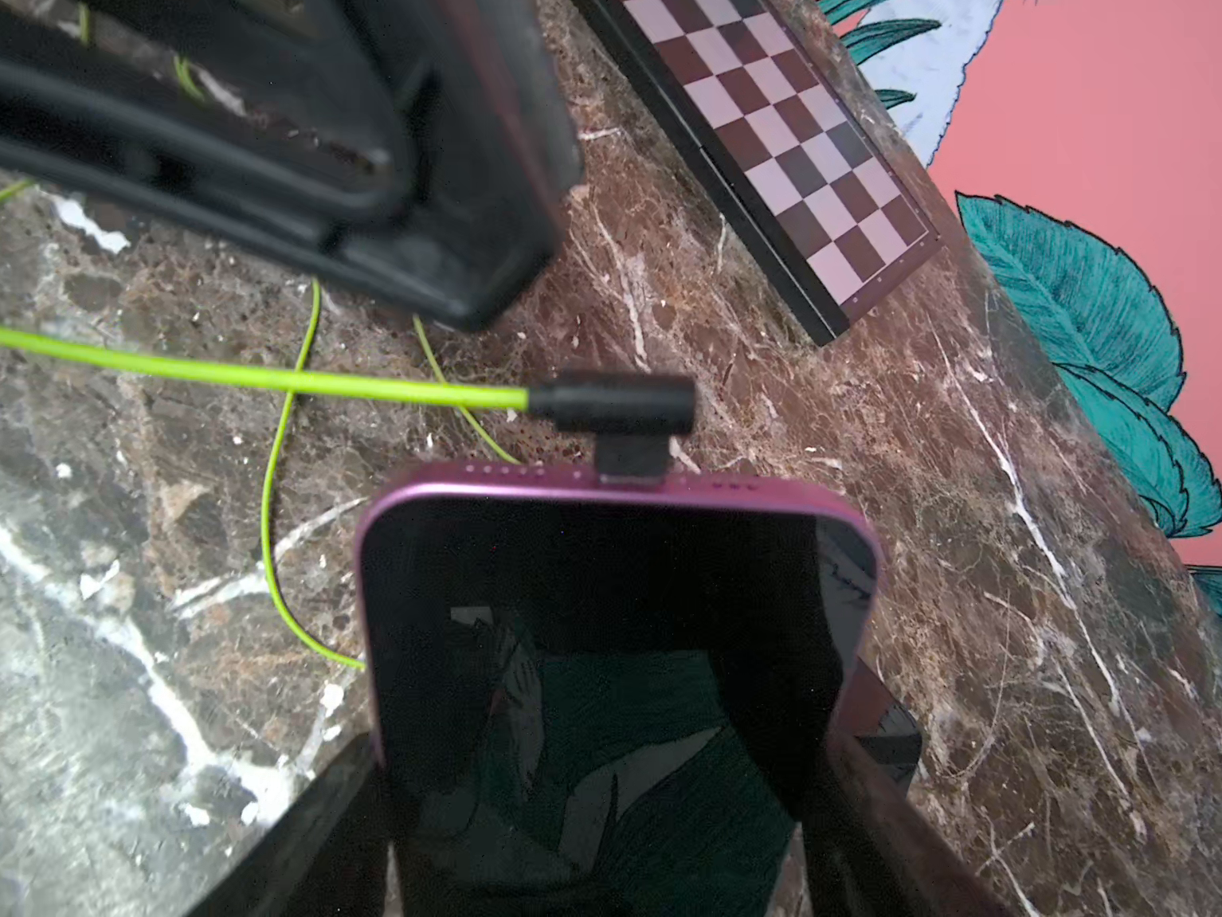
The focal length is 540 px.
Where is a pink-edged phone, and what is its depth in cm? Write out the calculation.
Pixel: (610, 636)
Opposite edges: (373, 688), (841, 690)
Size in pixels = √((841 - 373)² + (690 - 688)²) = 468 px
Physical size ≈ 6.8 cm
Distance = focal length × physical size / size in pixels = 540 × 6.8 / 468 = 7.8 cm
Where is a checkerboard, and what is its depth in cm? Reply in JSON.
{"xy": [791, 151], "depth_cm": 35.4}
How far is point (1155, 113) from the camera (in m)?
0.385
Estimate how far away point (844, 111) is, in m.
0.391
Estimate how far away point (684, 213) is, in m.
0.342
